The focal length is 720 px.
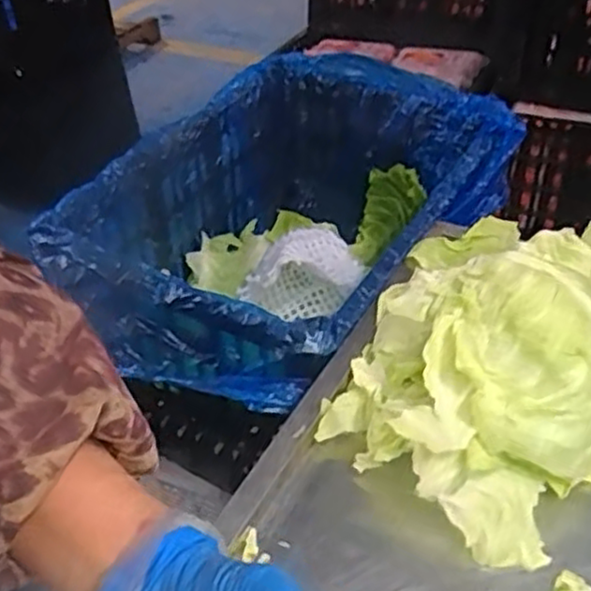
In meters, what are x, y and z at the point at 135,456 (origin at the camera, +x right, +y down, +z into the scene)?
(-0.073, 0.073, 0.324)

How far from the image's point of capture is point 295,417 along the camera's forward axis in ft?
1.722

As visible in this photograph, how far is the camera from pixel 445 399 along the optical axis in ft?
1.584

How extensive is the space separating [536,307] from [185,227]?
0.510 m

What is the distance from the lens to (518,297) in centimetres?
47.3

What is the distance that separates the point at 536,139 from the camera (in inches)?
51.01

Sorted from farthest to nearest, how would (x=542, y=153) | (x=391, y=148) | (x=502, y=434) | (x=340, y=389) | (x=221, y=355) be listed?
(x=542, y=153)
(x=391, y=148)
(x=221, y=355)
(x=340, y=389)
(x=502, y=434)

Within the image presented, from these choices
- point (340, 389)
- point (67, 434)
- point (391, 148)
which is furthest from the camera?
point (391, 148)

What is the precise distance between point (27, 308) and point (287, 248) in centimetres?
44.5

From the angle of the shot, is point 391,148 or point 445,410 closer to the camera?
point 445,410

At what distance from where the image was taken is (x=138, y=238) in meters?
0.829

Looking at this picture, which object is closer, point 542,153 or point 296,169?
point 296,169

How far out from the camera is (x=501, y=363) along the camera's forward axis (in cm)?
47.3

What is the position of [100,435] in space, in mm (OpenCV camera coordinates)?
(-85, 61, 309)

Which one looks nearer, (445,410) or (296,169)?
(445,410)

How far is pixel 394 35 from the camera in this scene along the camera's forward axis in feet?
5.361

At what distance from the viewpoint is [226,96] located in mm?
912

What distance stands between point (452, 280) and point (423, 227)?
0.199 m

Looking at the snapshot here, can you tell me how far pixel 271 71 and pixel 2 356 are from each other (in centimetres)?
74.3

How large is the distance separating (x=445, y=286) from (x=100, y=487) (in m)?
0.307

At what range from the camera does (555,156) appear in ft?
4.280

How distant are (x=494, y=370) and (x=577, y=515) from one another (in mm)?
111

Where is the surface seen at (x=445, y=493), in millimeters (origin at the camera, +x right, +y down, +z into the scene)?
(95, 126, 468)
